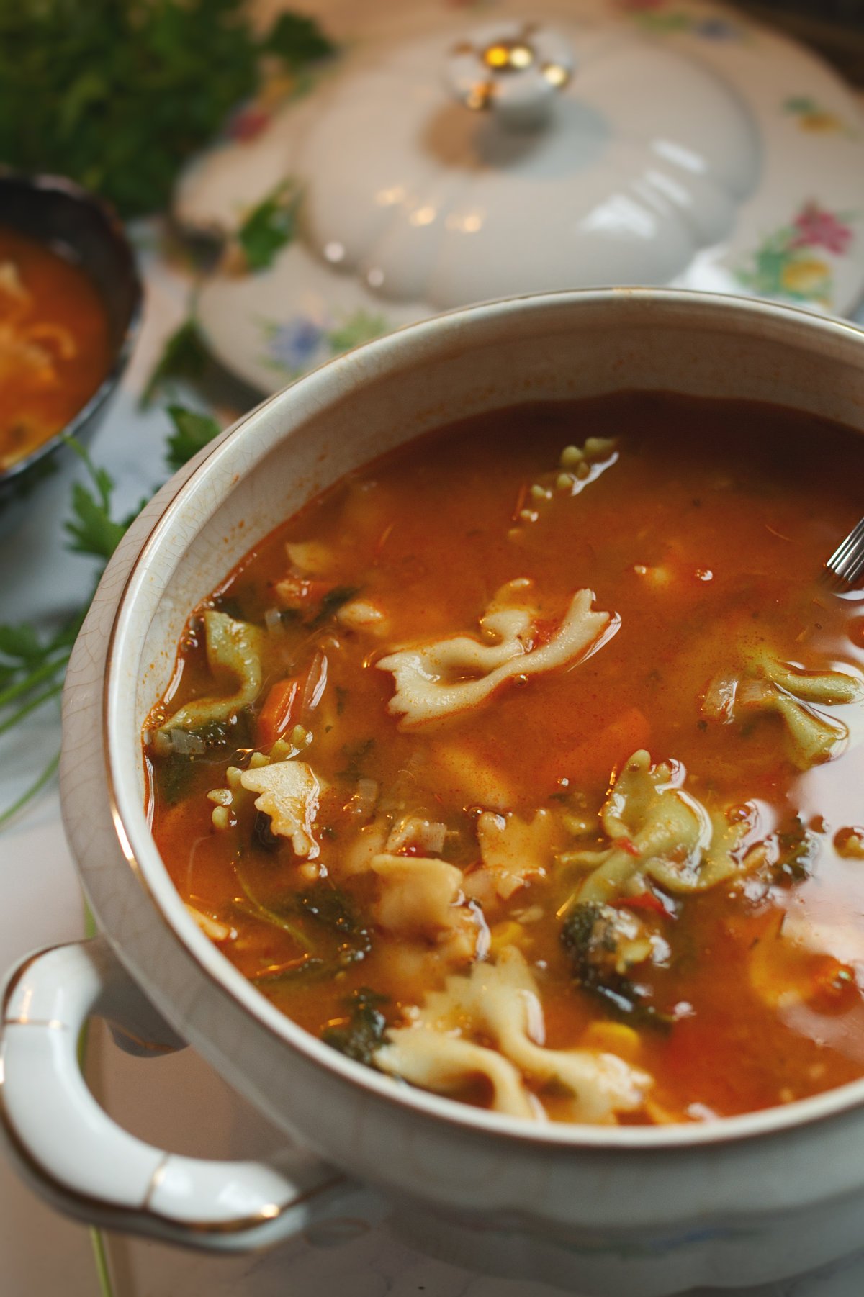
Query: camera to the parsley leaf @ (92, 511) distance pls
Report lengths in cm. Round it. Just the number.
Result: 42
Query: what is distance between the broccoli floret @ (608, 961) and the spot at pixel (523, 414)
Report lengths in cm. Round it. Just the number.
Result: 12
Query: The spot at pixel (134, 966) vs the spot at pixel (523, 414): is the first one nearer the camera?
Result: Yes
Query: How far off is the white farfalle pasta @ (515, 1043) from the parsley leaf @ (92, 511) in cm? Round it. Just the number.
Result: 17
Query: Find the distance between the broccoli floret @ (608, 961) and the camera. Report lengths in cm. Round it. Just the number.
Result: 32
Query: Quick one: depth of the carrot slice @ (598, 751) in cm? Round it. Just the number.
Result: 35
